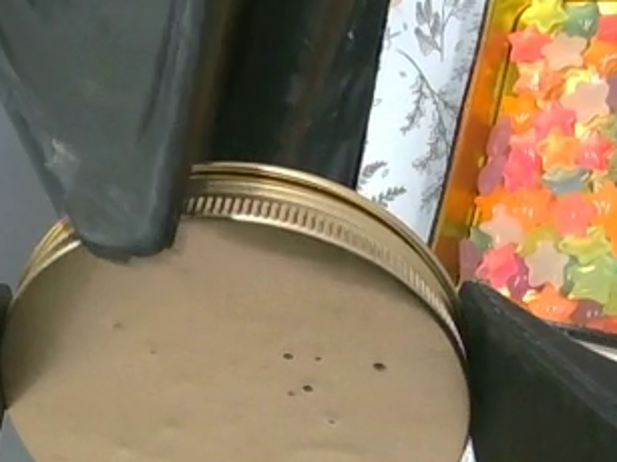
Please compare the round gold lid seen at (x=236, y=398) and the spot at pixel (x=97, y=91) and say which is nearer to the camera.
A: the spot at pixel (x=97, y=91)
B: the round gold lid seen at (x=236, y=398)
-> A
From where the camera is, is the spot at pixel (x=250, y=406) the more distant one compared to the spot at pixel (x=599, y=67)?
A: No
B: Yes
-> A
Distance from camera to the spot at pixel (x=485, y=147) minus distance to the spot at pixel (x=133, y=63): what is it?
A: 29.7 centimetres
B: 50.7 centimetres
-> A
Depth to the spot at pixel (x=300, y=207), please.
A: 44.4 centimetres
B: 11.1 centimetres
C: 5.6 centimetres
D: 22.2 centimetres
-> B
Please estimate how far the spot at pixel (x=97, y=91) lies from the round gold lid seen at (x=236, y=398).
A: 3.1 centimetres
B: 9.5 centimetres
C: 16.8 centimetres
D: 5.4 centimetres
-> D
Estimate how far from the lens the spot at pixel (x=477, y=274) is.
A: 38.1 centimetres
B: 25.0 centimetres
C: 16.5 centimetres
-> A
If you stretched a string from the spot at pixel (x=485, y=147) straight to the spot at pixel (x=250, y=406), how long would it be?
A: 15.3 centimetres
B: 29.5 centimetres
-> B
